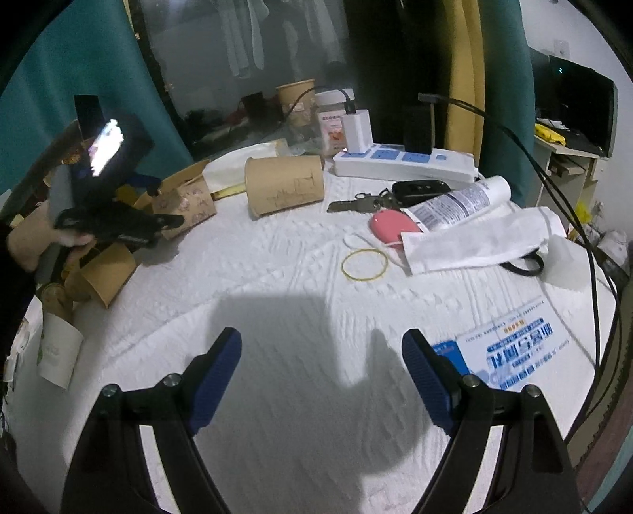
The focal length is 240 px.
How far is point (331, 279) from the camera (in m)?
0.199
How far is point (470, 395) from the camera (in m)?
0.062
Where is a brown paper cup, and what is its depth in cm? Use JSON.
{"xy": [277, 182], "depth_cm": 25.1}
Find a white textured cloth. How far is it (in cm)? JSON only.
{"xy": [321, 424], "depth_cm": 12.1}
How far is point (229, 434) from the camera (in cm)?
12.1
